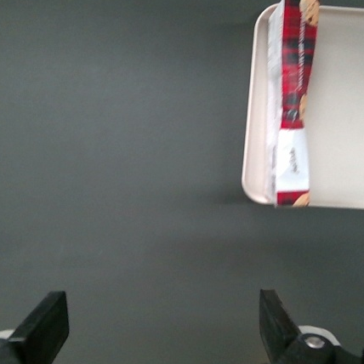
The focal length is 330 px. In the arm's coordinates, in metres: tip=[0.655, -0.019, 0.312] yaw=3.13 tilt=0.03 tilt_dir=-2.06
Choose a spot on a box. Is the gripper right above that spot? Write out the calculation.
Box: at (292, 105)
Where the gripper would land: (172, 193)
Error right in the picture ≈ 0.147 m
Error up in the picture ≈ 0.114 m
Picture right, in the arm's axes = (cos(yaw), sin(yaw)) = (cos(3.13), sin(3.13)) = (-1.000, 0.012)
Picture up, in the arm's axes = (-sin(yaw), cos(yaw)) = (-0.012, -1.000)
Move = error right × picture right + error up × picture up = 0.147 × (-1.000, 0.012) + 0.114 × (-0.012, -1.000) = (-0.148, -0.112) m
Target = tip + move = (0.655, -0.019) + (-0.148, -0.112) = (0.507, -0.131) m
Length of the move = √((-0.148)² + (-0.112)²) = 0.186 m
Lined up (within 0.02 m)? 0.186 ≥ 0.02, so no
